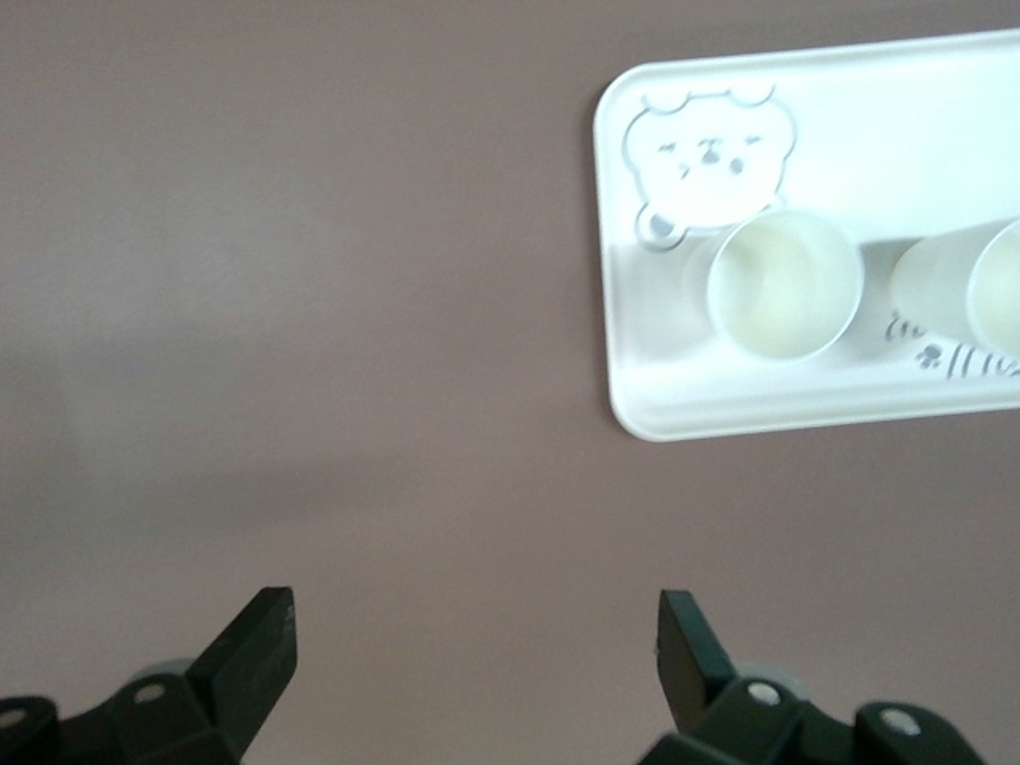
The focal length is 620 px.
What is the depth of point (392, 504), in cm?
41.0
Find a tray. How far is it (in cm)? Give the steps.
Location: (891, 144)
Opposite edges: (799, 51), (834, 424)
Apparent span = √((834 - 799)² + (424 - 51)²) = 375 px
True span ≈ 22.4 cm
Depth = focal length · true span / apparent span = 620 · 22.4 / 375 = 37.0 cm
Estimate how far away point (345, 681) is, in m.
0.436
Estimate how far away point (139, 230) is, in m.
0.372
